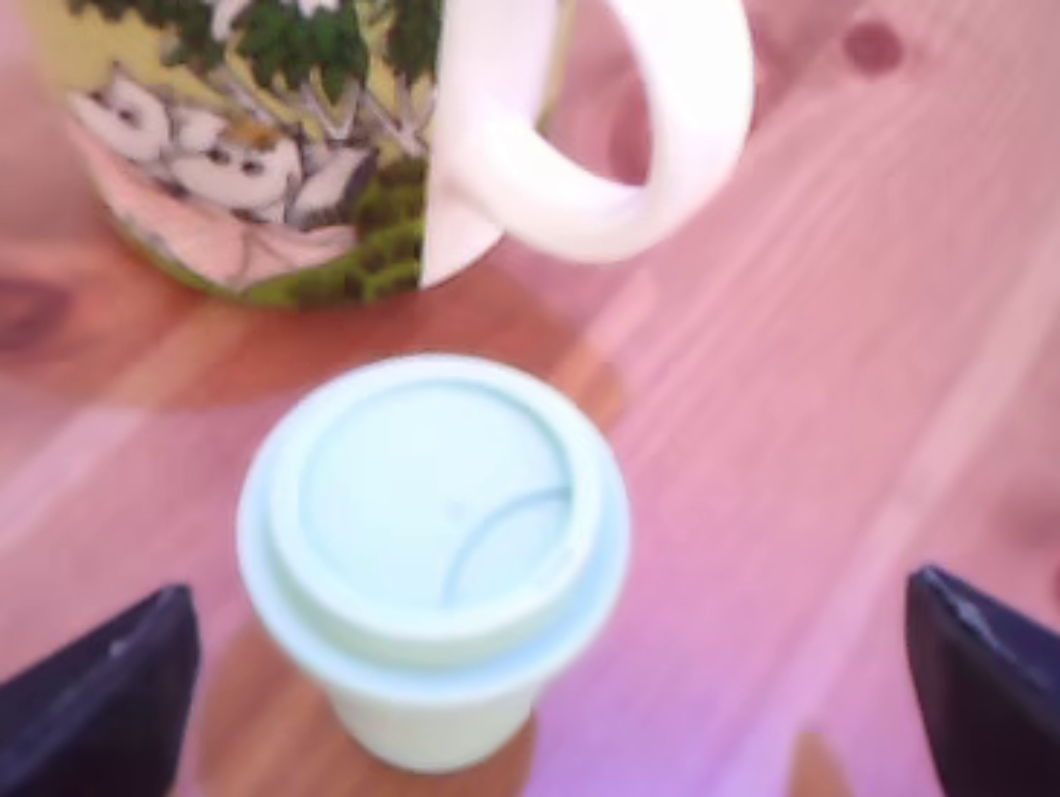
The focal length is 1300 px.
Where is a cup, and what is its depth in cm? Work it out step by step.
Position in the image: (435, 517)
Edge pixels: (305, 671), (573, 402)
Size in pixels = sqrt((573 - 305)^2 + (671 - 402)^2) = 380 px
Real size ≈ 3.5 cm
Distance from the camera = focal length * real size / size in pixels = 1300 * 3.5 / 380 = 12.0 cm
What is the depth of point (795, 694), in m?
0.152
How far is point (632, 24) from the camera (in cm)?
13.0
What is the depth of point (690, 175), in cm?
14.1
